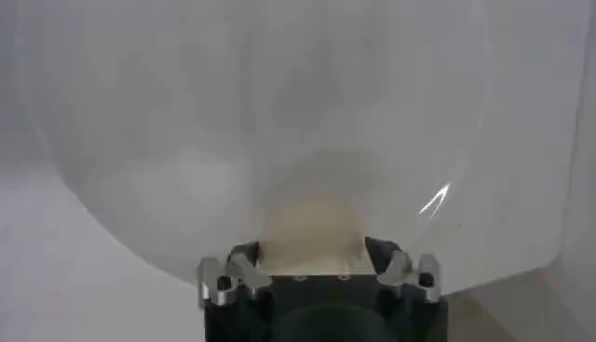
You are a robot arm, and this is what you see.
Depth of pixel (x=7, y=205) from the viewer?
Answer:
I'd estimate 7.2 inches.
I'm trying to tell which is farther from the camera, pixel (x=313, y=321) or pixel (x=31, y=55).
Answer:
Pixel (x=31, y=55) is deeper.
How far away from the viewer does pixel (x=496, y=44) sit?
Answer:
Around 10.3 inches.
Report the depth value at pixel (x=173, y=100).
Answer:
The depth is 7.8 inches.
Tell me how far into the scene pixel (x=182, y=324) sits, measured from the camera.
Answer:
The camera is 9.1 inches from pixel (x=182, y=324).
